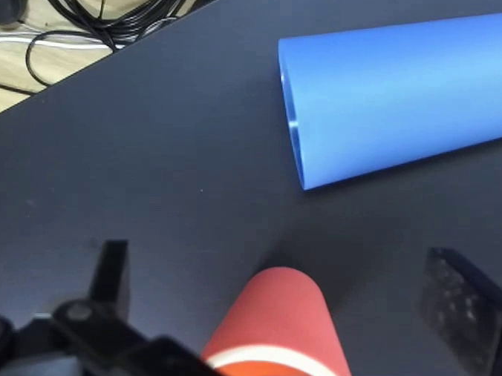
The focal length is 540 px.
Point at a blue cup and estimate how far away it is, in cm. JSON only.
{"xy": [441, 96], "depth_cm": 27.9}
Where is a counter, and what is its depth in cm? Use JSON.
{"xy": [143, 176], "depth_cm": 39.7}
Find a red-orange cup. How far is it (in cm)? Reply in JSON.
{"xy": [276, 318], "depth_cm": 27.2}
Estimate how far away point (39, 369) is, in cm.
11.2
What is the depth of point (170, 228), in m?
0.399
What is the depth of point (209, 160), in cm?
38.3
